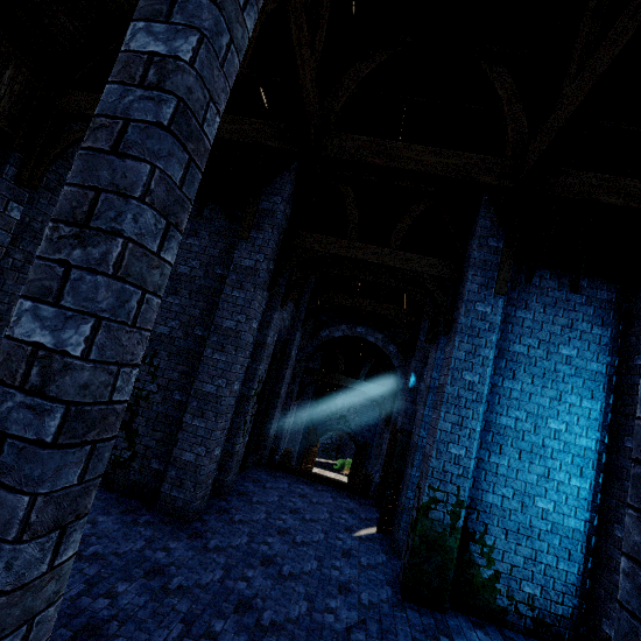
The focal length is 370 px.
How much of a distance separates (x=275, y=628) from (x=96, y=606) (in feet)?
8.00

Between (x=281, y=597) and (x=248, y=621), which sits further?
(x=281, y=597)

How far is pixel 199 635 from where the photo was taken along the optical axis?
4.87 metres

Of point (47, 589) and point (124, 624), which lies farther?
point (124, 624)

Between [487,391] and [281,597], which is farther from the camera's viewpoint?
[487,391]

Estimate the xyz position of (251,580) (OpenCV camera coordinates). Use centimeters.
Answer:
(-118, 442, 639)

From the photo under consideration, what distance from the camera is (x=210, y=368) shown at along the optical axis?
27.3 ft

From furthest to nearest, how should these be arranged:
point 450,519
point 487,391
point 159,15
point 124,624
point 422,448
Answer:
point 422,448, point 487,391, point 450,519, point 124,624, point 159,15

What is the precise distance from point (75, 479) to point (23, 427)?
1.19 ft

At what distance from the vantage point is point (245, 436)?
411 inches

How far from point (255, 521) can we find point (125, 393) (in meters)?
8.02

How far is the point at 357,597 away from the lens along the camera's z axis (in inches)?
268

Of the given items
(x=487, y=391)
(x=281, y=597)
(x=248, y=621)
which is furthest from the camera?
(x=487, y=391)

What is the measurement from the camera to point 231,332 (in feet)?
27.6

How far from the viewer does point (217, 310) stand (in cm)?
858

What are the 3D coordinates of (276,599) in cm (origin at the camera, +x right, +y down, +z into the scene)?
(-71, 450, 608)

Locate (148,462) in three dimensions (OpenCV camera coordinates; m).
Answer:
(-3.86, 3.18, 8.37)

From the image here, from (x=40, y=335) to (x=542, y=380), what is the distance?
8609 millimetres

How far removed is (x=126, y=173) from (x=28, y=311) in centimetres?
82

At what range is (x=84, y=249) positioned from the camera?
70.5 inches

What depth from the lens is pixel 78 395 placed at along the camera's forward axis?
1718 mm

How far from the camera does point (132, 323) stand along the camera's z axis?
77.1 inches

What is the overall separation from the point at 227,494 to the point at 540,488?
290 inches
